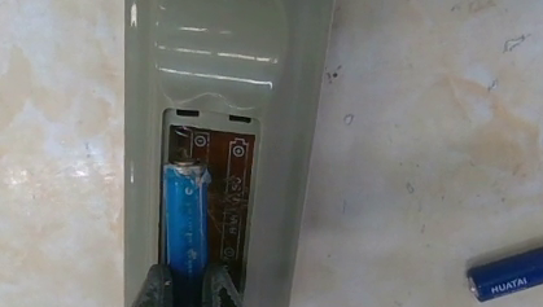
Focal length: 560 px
- How far into the scene is pixel 271,172, counting from the camera?
1. 138 millimetres
2. 74 millimetres
- 1. 138 millimetres
- Can you tell if pixel 163,167 is more than 200 millimetres away from the camera?
1. Yes
2. No
- 2. No
- From this vantage point, how far off is pixel 56,218?
1. 166 millimetres
2. 263 millimetres
- 1. 166 millimetres
